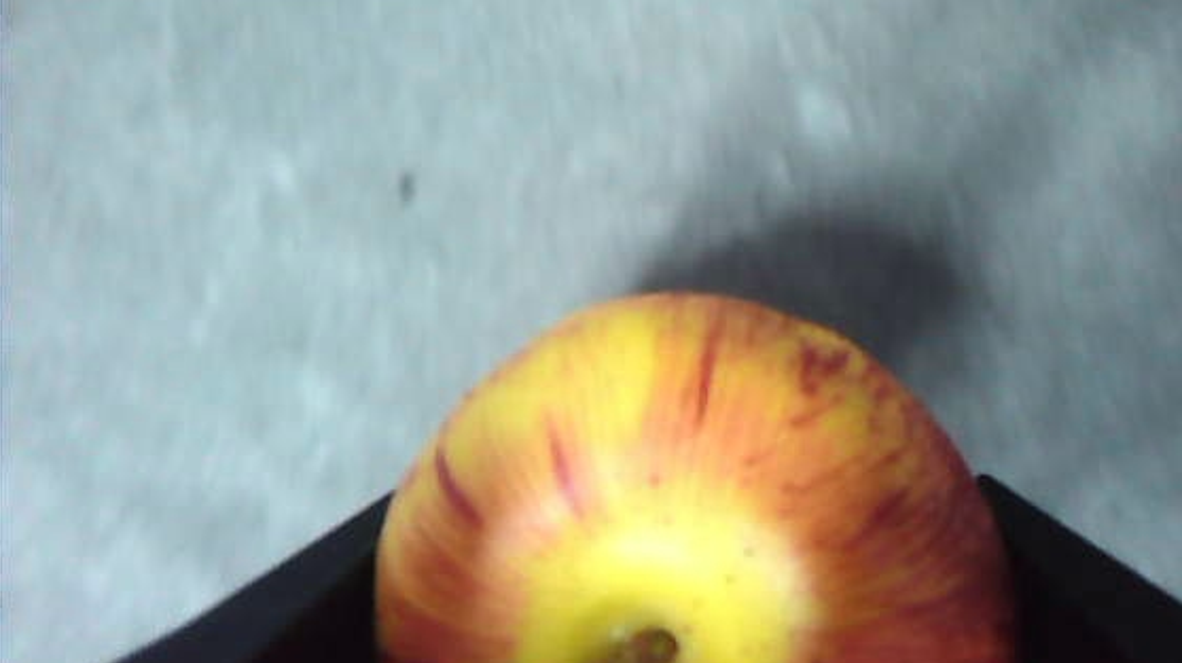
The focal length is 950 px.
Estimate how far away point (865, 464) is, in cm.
8.5
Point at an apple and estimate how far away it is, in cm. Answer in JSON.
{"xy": [687, 564], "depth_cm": 8.3}
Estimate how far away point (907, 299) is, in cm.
14.8
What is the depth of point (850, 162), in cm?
14.9
